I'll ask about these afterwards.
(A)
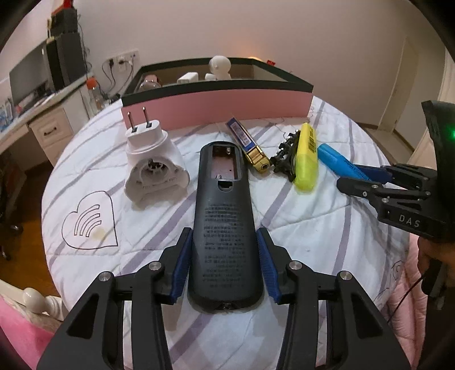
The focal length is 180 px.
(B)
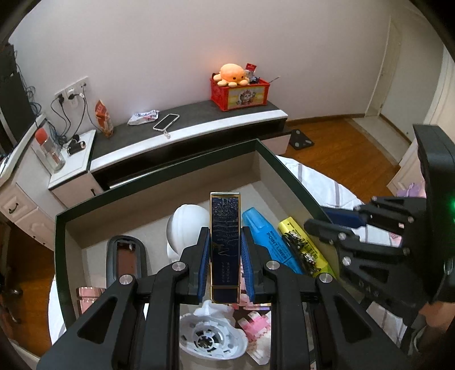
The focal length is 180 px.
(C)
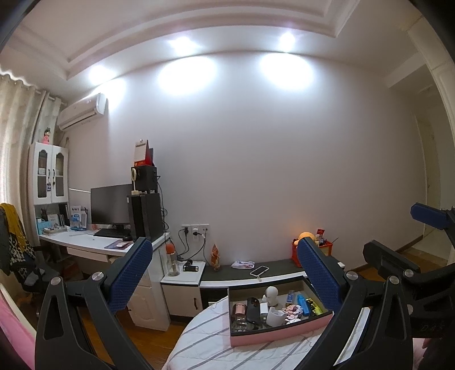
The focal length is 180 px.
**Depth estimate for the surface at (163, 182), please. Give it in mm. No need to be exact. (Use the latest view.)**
About 1522 millimetres

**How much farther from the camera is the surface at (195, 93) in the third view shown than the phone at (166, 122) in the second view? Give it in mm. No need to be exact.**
621 millimetres

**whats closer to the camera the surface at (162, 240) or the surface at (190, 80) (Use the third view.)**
The surface at (162, 240)

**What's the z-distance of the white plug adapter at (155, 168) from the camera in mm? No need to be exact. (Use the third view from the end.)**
About 135 millimetres

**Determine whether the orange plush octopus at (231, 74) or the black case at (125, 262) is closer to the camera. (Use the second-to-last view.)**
The black case

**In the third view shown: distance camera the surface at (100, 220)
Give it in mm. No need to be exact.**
About 1366 millimetres

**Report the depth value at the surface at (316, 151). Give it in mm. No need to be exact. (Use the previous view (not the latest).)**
About 1385 millimetres

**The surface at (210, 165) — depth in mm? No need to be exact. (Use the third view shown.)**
About 1504 millimetres

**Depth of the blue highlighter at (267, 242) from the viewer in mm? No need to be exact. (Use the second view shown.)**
About 174 millimetres

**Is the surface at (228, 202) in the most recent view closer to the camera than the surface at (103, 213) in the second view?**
No

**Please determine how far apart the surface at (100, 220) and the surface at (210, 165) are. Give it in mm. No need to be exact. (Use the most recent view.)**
About 1197 millimetres

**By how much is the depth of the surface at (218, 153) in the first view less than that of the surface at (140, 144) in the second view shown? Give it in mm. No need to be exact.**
628 millimetres

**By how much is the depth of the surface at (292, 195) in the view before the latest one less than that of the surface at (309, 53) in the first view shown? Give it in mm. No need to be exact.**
928 millimetres

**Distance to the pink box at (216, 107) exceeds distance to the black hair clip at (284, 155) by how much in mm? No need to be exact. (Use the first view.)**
About 35 millimetres

